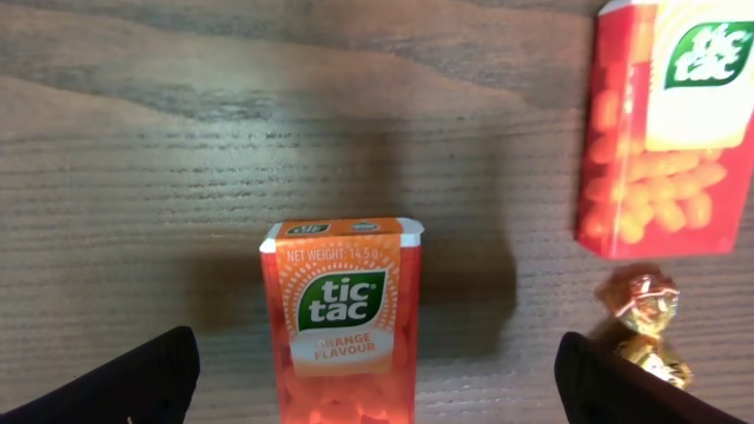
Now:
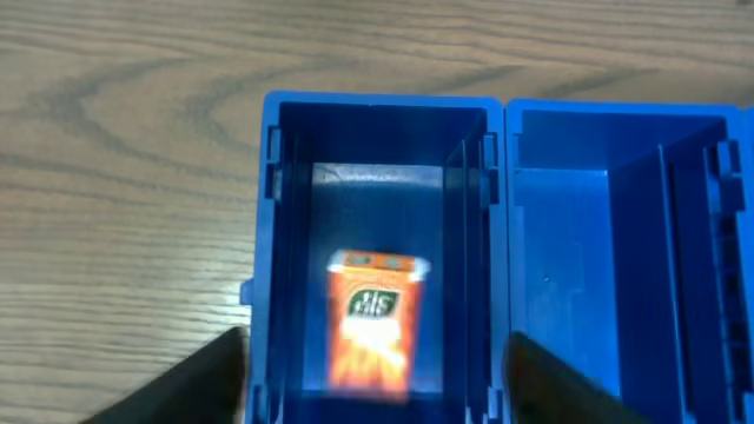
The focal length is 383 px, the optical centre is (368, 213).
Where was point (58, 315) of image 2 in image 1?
out of view
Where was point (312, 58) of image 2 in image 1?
out of view
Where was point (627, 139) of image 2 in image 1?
out of view
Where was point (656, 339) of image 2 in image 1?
out of view
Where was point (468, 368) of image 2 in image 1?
out of view
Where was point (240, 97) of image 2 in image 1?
out of view
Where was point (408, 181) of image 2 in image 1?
out of view
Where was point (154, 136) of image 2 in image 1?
out of view
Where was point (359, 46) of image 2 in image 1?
out of view
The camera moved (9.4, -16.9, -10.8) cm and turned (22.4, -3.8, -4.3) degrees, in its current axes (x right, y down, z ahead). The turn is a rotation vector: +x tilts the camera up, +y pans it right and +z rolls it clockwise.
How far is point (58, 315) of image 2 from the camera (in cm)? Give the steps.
Same point in image 1: out of view, so can't triangulate
Estimated depth ≈ 22.5 cm
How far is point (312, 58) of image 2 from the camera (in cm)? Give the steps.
Same point in image 1: out of view, so can't triangulate
Estimated depth ≈ 25.0 cm
